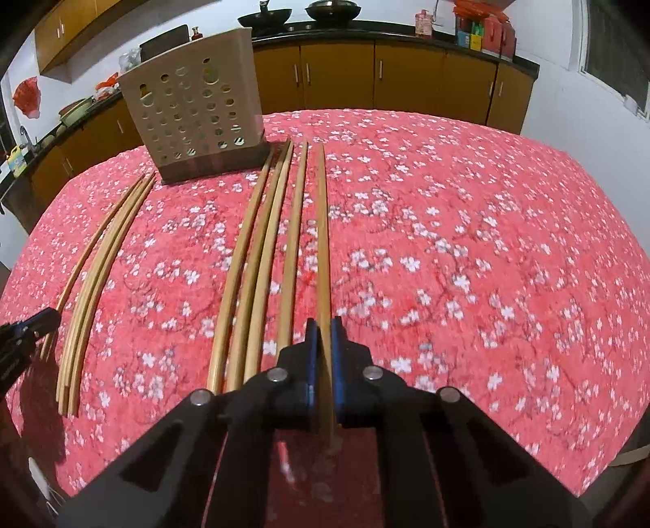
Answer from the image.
Depth-wise, of the point at 215,195 and the point at 318,246, the nearer is the point at 318,246.
From the point at 215,117 to the point at 235,193 it is 0.079 m.
From where the picture was taken, the point at 215,117 is about 0.188 m away.
